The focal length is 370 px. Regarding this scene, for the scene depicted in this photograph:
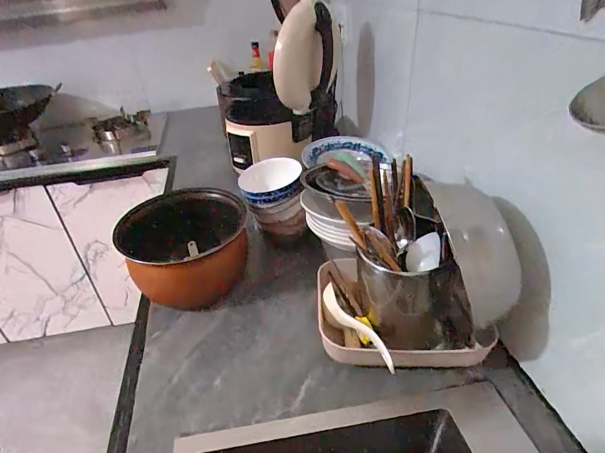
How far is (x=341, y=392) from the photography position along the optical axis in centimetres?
51.2

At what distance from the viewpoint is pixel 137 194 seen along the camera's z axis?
118.9 centimetres

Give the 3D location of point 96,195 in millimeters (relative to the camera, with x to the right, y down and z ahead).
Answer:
(-671, -102, 1158)

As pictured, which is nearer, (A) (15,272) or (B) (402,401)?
(B) (402,401)

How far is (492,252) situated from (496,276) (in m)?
0.028

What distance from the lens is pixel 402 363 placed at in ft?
1.656

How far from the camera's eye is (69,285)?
4.419 ft

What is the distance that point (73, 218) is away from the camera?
1193 millimetres

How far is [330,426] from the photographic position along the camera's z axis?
480mm

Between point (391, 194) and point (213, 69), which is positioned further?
point (213, 69)

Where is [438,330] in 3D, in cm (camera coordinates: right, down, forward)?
(18.0, 13.8, 51.2)

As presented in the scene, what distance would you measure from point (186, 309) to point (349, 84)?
0.747m

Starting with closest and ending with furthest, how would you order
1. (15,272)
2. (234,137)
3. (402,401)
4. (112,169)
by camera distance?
(402,401)
(234,137)
(112,169)
(15,272)

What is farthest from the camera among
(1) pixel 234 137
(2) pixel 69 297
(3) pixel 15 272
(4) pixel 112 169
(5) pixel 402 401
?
(2) pixel 69 297

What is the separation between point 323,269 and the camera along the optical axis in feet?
2.061

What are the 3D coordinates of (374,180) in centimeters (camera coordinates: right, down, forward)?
(9.7, -6.2, 51.4)

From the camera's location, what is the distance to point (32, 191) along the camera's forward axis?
1097mm

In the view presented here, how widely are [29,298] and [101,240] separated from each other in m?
0.398

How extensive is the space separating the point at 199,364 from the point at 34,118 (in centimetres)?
112.2

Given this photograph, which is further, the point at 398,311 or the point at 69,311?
the point at 69,311

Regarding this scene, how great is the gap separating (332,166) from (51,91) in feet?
3.571

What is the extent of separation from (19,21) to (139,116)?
0.419 m

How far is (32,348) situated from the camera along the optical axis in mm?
1424
